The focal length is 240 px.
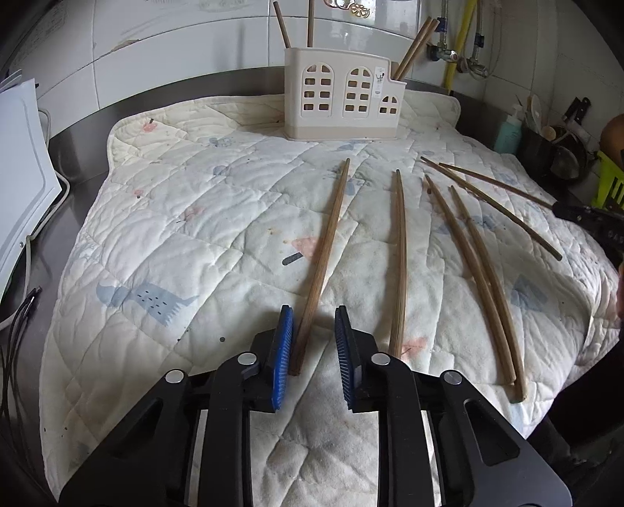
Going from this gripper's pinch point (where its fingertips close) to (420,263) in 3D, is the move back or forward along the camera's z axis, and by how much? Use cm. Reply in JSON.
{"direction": "forward", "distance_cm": 3.2}

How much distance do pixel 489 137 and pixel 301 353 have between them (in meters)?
0.79

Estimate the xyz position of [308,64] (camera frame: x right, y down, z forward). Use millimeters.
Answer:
(-9, -247, 247)

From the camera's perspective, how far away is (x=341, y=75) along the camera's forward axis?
0.874ft

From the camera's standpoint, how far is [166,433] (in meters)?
0.04

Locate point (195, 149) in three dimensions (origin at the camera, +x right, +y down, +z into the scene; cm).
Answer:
(-17.8, -15.3, 30.3)

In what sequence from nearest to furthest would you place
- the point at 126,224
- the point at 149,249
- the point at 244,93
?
the point at 149,249
the point at 126,224
the point at 244,93

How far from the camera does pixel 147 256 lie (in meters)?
0.15

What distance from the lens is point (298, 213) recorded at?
195 mm

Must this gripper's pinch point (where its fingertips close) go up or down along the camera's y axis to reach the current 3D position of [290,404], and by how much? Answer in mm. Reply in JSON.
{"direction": "down", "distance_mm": 35}

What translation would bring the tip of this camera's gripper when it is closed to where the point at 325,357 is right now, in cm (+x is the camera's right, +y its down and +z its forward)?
(0.5, 1.8, -1.8)

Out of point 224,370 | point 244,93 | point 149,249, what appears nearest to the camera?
point 224,370

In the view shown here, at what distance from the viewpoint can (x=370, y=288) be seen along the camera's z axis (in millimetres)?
146

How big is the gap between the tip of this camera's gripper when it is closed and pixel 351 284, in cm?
3.2

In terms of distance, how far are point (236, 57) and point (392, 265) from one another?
41.9 cm

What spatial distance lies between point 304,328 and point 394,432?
0.08 metres

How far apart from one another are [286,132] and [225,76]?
15.6 centimetres

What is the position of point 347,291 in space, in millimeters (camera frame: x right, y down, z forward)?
(20, 24, 143)

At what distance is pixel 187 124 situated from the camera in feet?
1.05

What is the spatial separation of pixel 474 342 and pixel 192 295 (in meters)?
0.18

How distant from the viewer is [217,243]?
0.545 ft

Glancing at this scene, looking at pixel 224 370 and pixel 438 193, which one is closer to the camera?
pixel 224 370

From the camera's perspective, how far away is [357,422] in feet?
0.29

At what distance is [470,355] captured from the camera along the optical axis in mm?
112

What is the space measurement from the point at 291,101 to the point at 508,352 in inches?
14.36

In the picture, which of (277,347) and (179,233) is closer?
(277,347)

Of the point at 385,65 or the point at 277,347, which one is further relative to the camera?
the point at 385,65
